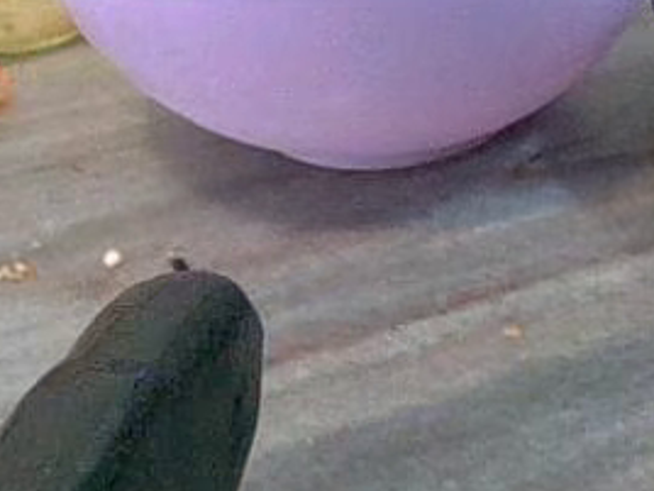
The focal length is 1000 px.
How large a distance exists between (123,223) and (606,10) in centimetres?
10.8

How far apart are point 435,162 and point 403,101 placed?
37 mm

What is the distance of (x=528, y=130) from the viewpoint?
22.2 centimetres

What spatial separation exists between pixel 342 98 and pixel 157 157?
69 millimetres

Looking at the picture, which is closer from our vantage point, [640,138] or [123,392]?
[123,392]

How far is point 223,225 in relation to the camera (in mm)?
209

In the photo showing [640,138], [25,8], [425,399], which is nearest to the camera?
[425,399]

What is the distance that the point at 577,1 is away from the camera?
167 mm

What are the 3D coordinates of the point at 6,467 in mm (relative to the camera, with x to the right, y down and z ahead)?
(-21, 15, 70)

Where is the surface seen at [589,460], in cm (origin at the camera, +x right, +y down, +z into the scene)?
(3.8, 3.2, 14.1)

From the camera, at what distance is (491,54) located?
0.172 meters

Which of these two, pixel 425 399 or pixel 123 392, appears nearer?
pixel 123 392

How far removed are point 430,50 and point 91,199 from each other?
3.62 inches

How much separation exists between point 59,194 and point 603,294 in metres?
0.124

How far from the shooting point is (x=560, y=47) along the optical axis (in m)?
0.175

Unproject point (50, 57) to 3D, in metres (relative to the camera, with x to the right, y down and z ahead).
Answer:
(-0.075, -0.052, 0.296)

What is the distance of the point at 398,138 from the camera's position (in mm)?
194

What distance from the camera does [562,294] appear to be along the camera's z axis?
0.173 m

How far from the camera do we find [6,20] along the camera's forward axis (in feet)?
0.951

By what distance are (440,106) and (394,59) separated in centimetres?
1.6

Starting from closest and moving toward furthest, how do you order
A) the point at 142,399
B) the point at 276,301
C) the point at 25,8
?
the point at 142,399 → the point at 276,301 → the point at 25,8

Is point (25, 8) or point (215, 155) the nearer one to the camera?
point (215, 155)

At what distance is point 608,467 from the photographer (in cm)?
13.9
